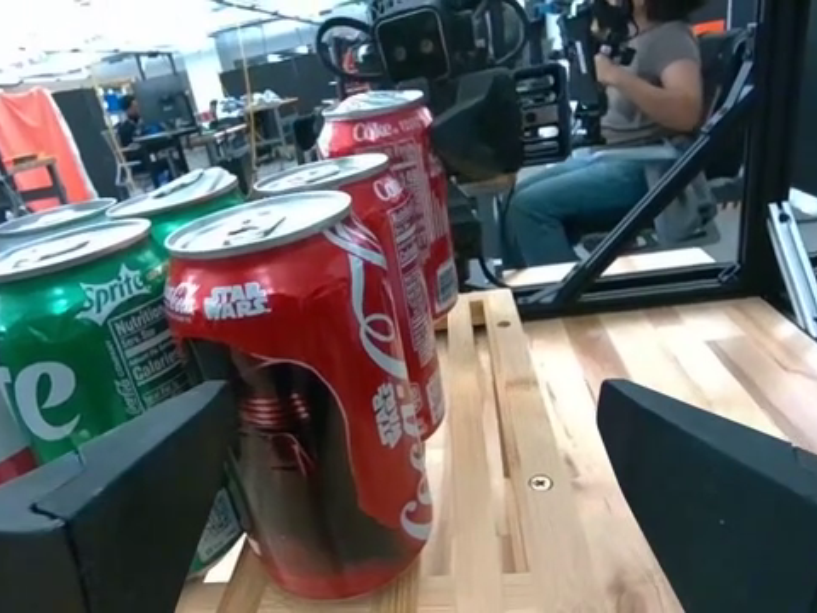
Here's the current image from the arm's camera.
Question: Someone behind the camera has a finger on the red Coca-Cola can @ [378, 121]. Should I tell them to slide it left or right to reach the green can @ [198, 194]?
Answer: Left

Question: Suppose someone mistakenly exchanged the positions of the red Coca-Cola can @ [378, 121] and the green can @ [198, 194]. Would the green can @ [198, 194] end up on the right or left of the red Coca-Cola can @ [378, 121] from this camera's view?
Answer: Right

